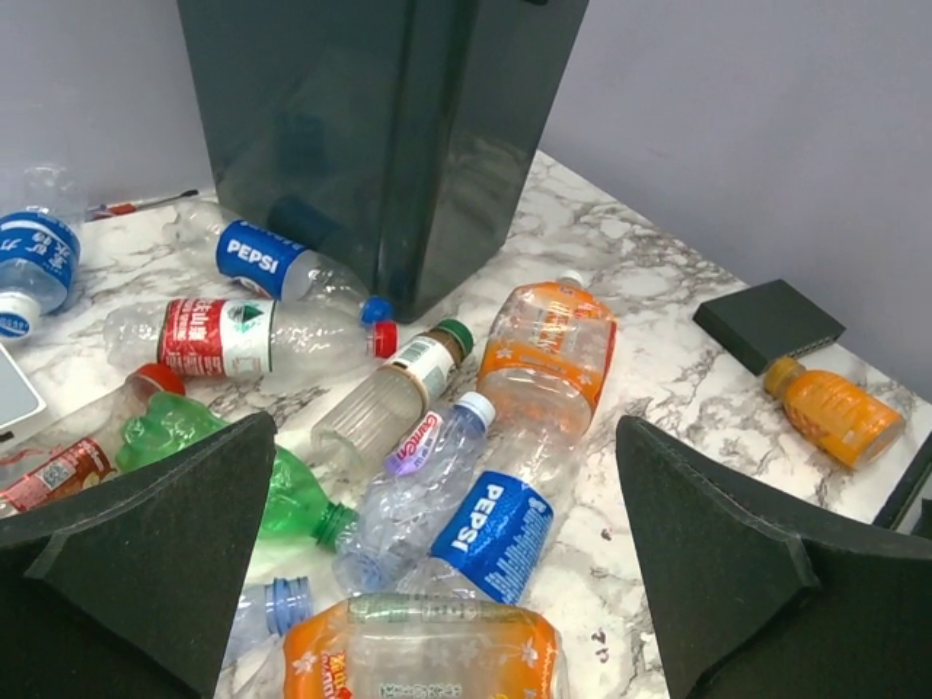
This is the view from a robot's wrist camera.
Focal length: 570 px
For a 40 millimetres opening, is the blue label at x=492, y=539 narrow enough? Return a boolean. False
Does the orange juice bottle at x=836, y=415 stretch wider than 30 millimetres? Return a boolean. True
Say which is more distant from the camera: the blue label at x=492, y=539 or the orange juice bottle at x=836, y=415. The orange juice bottle
